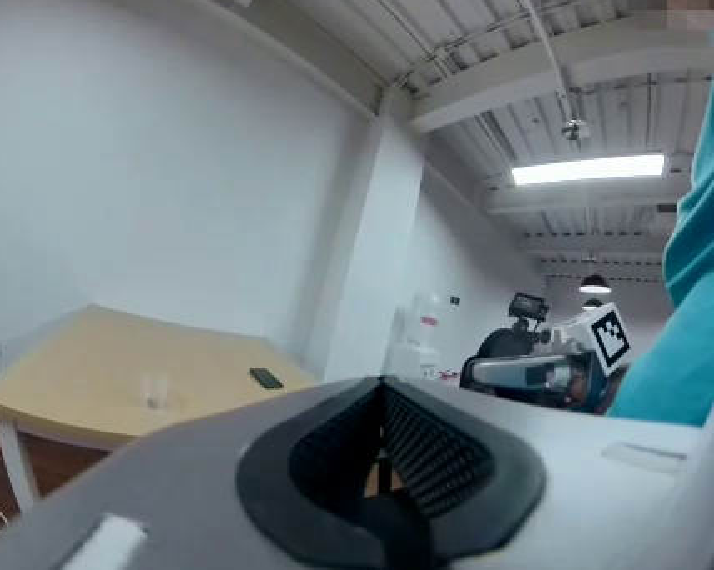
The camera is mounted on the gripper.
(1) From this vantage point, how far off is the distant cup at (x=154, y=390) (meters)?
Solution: 0.55
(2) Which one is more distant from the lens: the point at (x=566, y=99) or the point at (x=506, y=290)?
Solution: point at (x=506, y=290)
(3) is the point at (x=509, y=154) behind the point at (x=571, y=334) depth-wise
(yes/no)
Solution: Yes
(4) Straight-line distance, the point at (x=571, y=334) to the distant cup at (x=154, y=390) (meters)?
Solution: 0.87
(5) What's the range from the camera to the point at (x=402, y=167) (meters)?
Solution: 1.81
